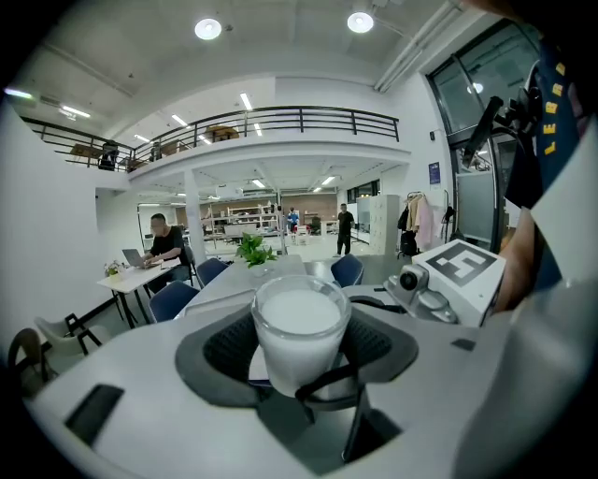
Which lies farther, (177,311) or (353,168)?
(353,168)

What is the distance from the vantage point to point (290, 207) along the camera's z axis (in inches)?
234.25

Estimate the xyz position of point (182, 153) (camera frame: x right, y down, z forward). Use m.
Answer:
(-2.626, -1.875, 2.379)

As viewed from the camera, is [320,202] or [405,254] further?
[320,202]

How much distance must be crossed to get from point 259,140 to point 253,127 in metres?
0.645

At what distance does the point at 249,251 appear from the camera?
880 mm

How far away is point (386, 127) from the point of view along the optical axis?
9.147 ft

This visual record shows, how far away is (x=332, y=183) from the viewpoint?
5.404m

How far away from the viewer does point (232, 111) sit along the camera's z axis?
250.2cm

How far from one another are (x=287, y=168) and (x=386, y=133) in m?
3.007

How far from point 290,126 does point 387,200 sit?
3.102 m

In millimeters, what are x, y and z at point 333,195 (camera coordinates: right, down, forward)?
(1486, -1805, 5882)

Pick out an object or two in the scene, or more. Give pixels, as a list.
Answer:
- cup (300, 326)

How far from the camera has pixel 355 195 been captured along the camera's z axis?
5.522 m

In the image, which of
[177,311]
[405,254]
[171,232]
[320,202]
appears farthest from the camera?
[320,202]

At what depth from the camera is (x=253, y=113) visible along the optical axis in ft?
8.577

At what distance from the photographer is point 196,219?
2.811 m

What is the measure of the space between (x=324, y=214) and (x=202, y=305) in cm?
580.7
